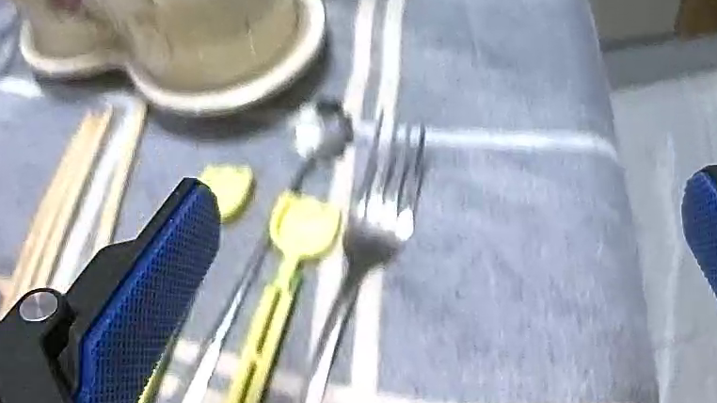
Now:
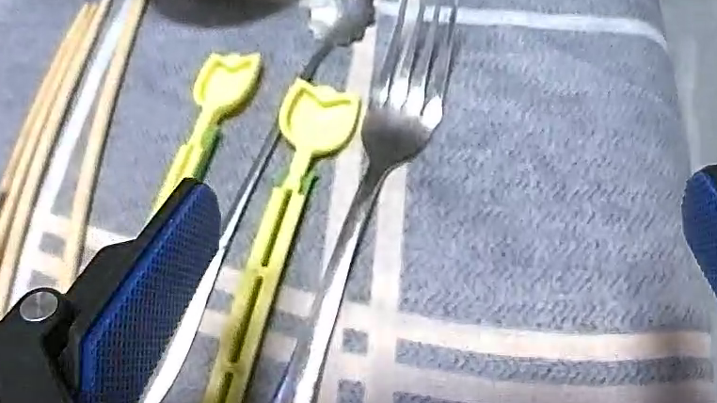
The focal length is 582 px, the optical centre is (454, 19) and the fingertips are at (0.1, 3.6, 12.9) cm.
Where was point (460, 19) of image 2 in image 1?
[429, 139]
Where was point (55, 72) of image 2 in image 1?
[62, 175]
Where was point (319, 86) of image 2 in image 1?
[304, 198]
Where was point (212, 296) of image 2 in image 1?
[213, 378]
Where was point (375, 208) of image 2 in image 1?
[355, 305]
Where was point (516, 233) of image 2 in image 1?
[477, 324]
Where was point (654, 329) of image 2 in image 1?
out of view
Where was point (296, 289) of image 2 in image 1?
[287, 373]
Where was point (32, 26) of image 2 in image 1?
[39, 130]
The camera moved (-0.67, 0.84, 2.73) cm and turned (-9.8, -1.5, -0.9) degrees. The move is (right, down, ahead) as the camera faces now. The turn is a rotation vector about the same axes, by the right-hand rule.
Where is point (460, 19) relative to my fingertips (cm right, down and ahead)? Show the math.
In image 1: (429, 139)
Lens distortion: too large to triangulate
Depth ≈ 21.6 cm
Right of the camera = (x − centre x) × depth / focal length = (460 − 454) × 21.6 / 582 = 0.2 cm
Down from the camera = (y − centre y) × depth / focal length = (19 − 19) × 21.6 / 582 = 0.0 cm
Offset = (right, down, depth) − fingertips = (0.2, 0.0, 21.6) − (0.1, 3.6, 12.9) = (0.1, -3.6, 8.7) cm
Is that point where the fingertips would close? no
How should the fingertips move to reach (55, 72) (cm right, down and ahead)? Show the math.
In image 1: (62, 175)
Lens distortion: too large to triangulate
Depth ≈ 20.2 cm
Right of the camera ≈ -16.8 cm
Down from the camera ≈ 2.2 cm
Offset = (right, down, depth) − fingertips = (-16.8, 2.2, 20.2) − (0.1, 3.6, 12.9) = (-16.9, -1.4, 7.3) cm
Is that point where the fingertips would close? no
